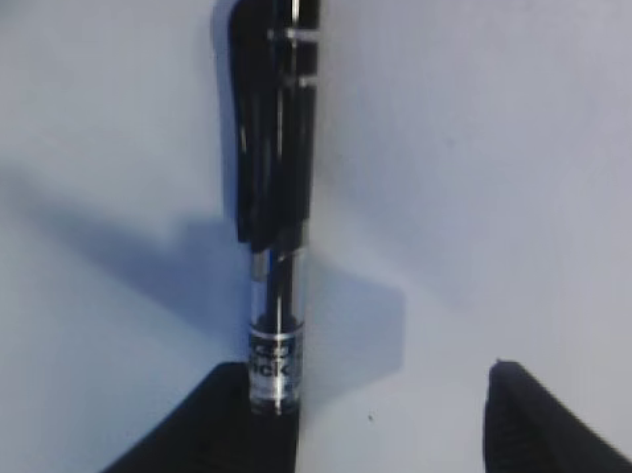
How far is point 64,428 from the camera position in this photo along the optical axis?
0.14m

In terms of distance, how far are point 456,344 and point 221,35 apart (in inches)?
3.29

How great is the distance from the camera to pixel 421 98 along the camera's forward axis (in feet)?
0.42

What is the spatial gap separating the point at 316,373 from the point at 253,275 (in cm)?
3.2

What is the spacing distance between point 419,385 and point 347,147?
6.0 centimetres

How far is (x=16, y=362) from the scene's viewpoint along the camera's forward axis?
136mm

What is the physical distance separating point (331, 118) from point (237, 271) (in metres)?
0.04

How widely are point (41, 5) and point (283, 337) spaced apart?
0.239 feet

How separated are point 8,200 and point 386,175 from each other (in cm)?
7.1

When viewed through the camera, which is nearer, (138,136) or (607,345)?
(138,136)

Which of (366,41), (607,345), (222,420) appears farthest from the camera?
(607,345)

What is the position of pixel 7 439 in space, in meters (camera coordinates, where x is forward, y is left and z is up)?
(0.142, 0.064, -0.042)

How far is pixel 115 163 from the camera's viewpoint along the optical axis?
0.407ft

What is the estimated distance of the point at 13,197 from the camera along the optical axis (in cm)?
12.4

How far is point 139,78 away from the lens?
0.12m

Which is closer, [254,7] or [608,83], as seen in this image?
[254,7]

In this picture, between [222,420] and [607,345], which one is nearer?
[222,420]

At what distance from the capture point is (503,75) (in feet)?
0.42

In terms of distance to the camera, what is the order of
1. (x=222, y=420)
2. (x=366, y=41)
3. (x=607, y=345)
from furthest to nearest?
1. (x=607, y=345)
2. (x=366, y=41)
3. (x=222, y=420)

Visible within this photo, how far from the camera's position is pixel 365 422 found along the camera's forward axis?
0.15 m

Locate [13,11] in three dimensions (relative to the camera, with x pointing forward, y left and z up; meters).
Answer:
(0.113, 0.050, 0.038)

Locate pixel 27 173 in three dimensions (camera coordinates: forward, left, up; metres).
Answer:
(0.123, 0.052, 0.011)

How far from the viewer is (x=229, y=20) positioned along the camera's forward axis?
113 millimetres
